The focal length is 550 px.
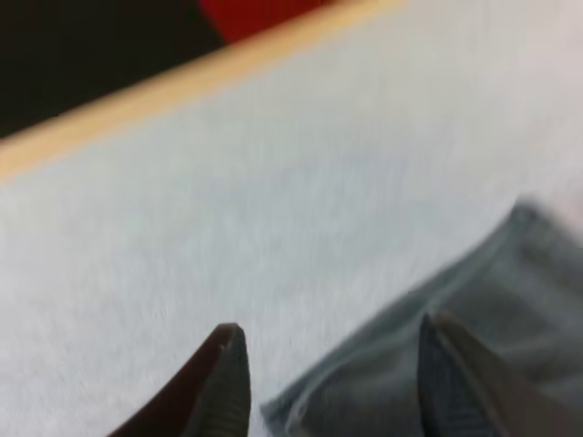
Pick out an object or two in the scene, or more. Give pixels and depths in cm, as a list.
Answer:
- towel (510,273): 38.3 cm

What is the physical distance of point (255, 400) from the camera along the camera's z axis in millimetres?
341

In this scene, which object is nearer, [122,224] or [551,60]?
[122,224]

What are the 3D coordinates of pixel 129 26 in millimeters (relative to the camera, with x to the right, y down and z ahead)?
(-161, -186, 516)

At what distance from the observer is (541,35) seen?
1.647ft

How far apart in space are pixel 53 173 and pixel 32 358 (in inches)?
5.82

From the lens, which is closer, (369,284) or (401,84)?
(369,284)

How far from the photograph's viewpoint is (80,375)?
35.0 cm

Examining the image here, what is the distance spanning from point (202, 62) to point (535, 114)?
0.934 ft

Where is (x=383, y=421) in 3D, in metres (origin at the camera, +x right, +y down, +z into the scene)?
(0.047, 0.116, 0.333)

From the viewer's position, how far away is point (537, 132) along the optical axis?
44.7 cm

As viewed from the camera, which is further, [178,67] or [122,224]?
[178,67]

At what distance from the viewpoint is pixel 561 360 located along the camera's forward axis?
0.351 meters

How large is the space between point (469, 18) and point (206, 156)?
0.908 feet

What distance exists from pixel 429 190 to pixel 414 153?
3.7 cm

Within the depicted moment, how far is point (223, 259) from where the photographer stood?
15.42 inches

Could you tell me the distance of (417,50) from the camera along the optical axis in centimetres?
49.5

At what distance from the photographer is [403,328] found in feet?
1.191
